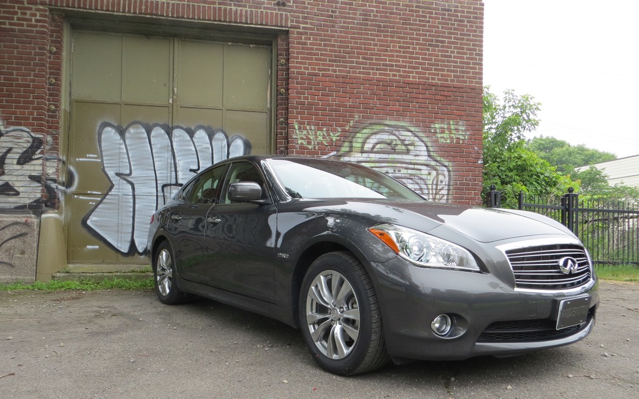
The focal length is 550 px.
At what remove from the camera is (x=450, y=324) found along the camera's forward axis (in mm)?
3109

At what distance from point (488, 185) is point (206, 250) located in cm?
812

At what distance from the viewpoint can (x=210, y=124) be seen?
899 centimetres

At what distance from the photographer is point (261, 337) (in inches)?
180

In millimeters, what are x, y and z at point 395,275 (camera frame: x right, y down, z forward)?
(438, 438, 3137)

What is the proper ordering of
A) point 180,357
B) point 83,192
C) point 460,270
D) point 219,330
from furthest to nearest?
point 83,192 > point 219,330 > point 180,357 > point 460,270

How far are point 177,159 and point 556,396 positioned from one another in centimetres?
704

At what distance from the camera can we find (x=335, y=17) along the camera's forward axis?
29.4ft

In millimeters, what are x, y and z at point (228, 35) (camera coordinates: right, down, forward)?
(-1507, -2700, 9016)

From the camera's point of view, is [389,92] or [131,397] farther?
[389,92]

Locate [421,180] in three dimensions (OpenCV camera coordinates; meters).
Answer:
(1.69, -0.32, 9.06)

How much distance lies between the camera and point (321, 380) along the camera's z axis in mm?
3398

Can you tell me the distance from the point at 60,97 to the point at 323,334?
21.8 ft

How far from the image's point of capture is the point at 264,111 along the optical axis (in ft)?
30.2

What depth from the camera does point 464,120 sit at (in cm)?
929

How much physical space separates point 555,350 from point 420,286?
169cm

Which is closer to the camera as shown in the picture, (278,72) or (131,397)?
(131,397)

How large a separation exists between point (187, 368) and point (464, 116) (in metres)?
7.01

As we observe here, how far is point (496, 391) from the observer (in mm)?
3176

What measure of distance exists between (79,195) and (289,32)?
13.9 ft

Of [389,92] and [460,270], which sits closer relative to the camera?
[460,270]

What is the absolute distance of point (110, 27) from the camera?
8.73 metres

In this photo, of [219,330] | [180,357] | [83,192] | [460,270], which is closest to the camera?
[460,270]
